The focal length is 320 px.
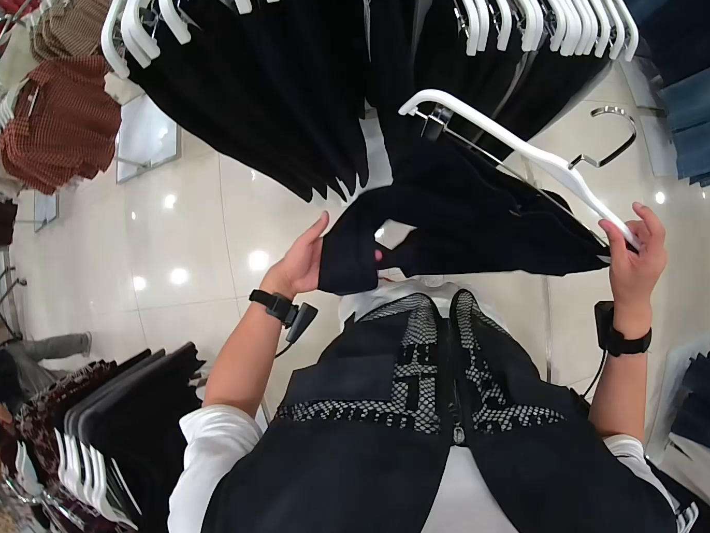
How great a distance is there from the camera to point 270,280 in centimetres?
48.7

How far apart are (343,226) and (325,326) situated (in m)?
0.343

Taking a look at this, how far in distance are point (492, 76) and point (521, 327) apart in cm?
142.6

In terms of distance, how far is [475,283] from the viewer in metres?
1.497

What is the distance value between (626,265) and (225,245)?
5.356 feet

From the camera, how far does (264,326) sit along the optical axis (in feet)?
1.502

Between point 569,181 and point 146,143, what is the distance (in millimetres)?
2089

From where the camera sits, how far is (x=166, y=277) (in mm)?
1714

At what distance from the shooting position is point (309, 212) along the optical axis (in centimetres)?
149.4

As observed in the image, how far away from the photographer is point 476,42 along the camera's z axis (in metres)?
0.303

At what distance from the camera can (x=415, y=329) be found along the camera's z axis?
1.272 ft

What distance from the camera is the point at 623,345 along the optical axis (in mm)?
285

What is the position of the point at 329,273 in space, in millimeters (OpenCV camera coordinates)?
(-43, 11, 528)

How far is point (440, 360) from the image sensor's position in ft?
1.112

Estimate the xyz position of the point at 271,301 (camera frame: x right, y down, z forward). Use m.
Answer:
(-0.128, 0.054, 0.475)

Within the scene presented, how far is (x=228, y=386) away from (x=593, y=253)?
533mm

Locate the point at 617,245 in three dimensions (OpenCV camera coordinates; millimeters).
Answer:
(290, -21, 264)
